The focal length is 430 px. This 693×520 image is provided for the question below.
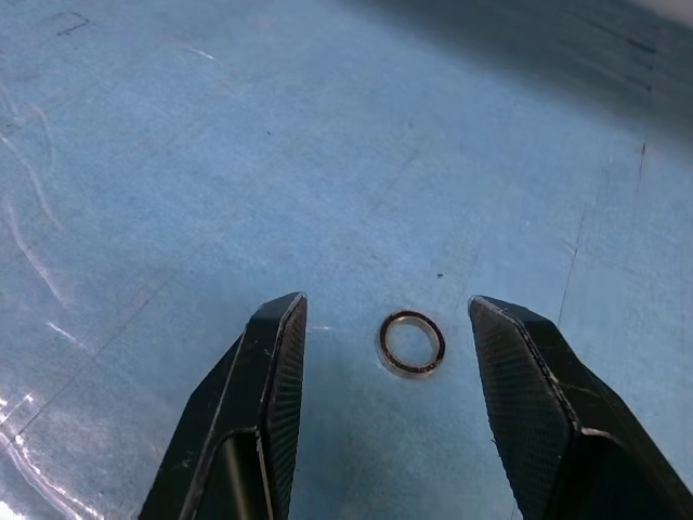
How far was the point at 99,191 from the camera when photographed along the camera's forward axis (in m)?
0.142

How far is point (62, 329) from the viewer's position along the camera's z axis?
0.377 feet

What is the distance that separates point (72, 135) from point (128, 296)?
7.2cm

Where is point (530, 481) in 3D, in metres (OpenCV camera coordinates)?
(0.032, 0.037, 0.071)

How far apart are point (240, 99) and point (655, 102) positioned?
24.1cm

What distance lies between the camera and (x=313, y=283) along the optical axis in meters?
0.139

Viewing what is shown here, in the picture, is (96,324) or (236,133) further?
(236,133)

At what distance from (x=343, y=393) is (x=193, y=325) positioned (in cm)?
4.7

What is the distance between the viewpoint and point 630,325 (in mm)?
154

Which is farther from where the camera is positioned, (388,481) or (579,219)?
(579,219)

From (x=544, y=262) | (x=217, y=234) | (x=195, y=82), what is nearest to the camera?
(x=217, y=234)

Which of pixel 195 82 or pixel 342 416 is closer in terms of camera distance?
pixel 342 416

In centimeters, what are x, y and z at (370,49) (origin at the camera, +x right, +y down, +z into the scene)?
(1.6, -11.3, 22.7)

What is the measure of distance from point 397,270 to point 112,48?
0.158 metres

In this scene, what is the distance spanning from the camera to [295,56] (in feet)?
0.688

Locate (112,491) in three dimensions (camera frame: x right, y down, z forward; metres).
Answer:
(-0.052, 0.052, 0.097)

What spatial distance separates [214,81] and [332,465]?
0.529ft

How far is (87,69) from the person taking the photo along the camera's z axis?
0.574 ft

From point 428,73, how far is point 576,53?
0.120 m

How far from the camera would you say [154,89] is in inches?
6.94

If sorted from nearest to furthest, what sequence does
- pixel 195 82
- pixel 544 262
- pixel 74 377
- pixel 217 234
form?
pixel 74 377, pixel 217 234, pixel 544 262, pixel 195 82

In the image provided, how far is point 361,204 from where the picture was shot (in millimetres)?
163

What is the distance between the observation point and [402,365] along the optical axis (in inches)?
4.96
